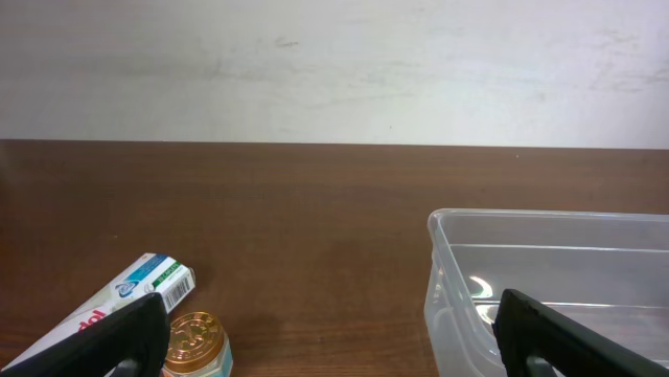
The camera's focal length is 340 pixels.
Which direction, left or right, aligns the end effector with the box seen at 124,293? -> Left.
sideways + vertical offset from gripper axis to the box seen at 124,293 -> Left: 0.169m, then down: 0.121m.
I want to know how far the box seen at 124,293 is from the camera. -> 0.270m.
